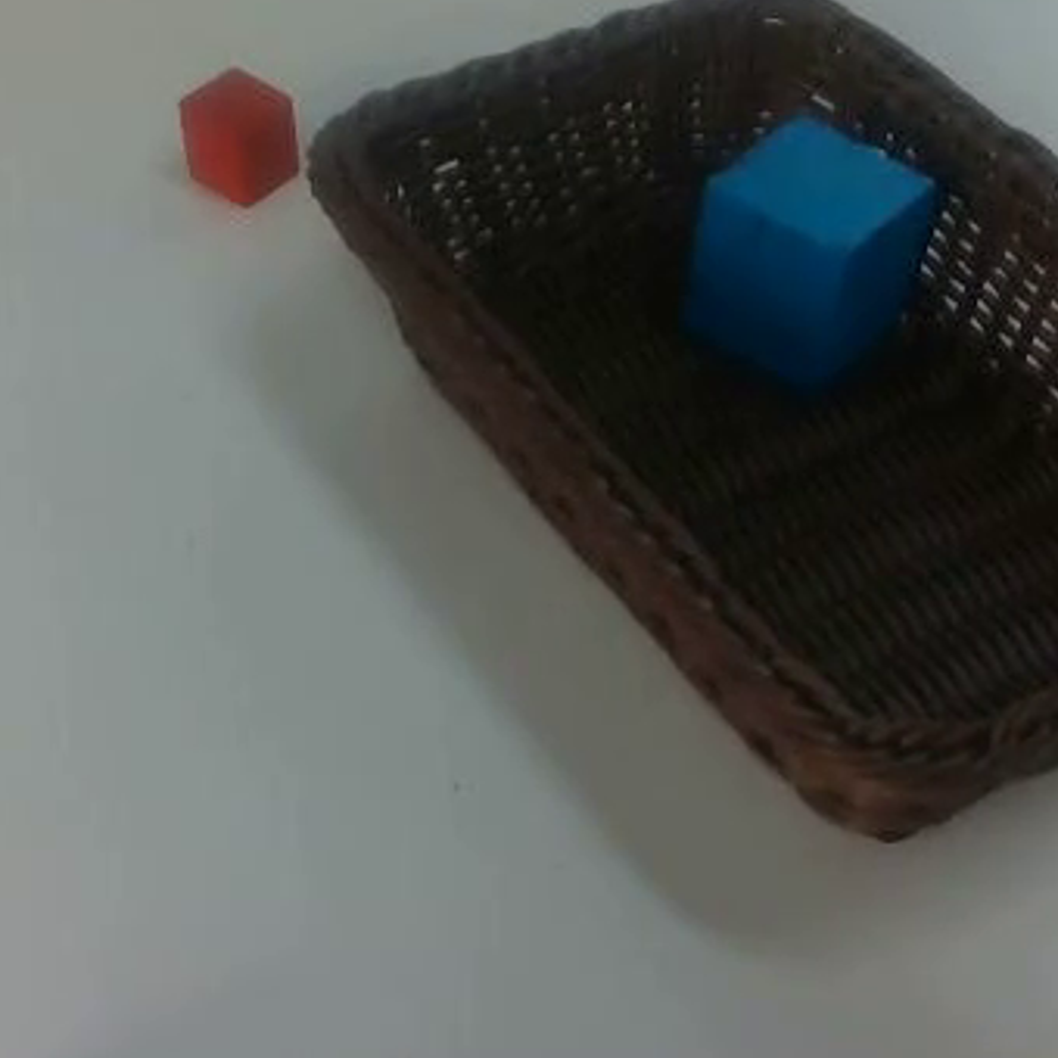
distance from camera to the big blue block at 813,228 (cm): 54
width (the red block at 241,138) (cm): 4
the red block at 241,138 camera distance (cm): 64
